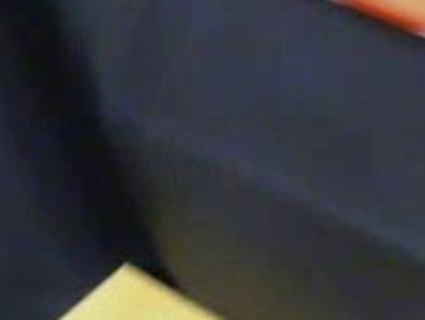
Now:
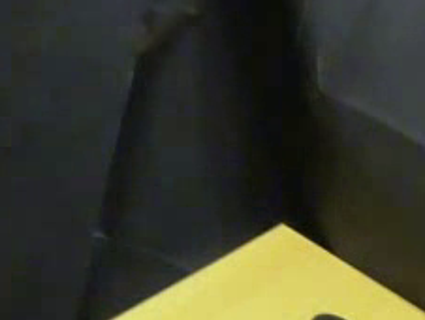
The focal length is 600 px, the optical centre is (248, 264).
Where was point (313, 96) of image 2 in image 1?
[114, 115]
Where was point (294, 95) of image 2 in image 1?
[96, 111]
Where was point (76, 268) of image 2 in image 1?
out of view
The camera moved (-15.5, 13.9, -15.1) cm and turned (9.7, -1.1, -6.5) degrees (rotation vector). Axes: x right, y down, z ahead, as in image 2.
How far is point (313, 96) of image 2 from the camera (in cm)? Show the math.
Same point in image 1: (114, 115)
Lens distortion: too large to triangulate
Depth ≈ 62.3 cm
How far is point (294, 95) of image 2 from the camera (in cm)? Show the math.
Same point in image 1: (96, 111)
Lens distortion: too large to triangulate
Depth ≈ 64.4 cm
